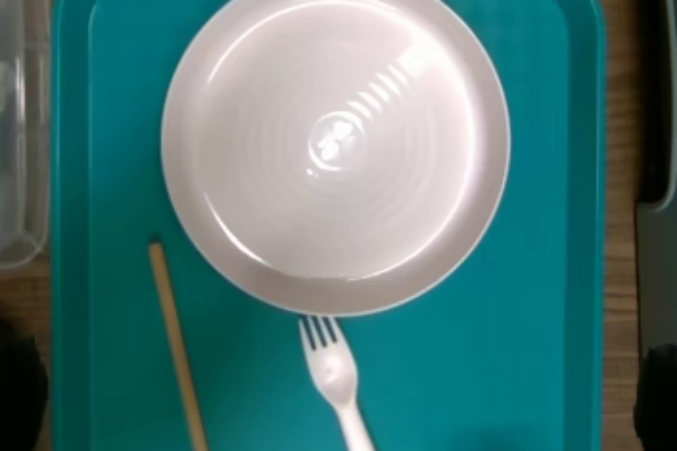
Depth-wise, along the approach, the thin wooden stick located at [156, 244] lies in front of the fingers by 21.1 cm.
Centering the tool tip on the fork located at [326, 348] calls for a sideways translation of 0.9 cm left.
The approach depth from the fingertips to the fork located at [326, 348] is about 19.2 cm.
The thin wooden stick located at [156, 244] lies to the gripper's left.
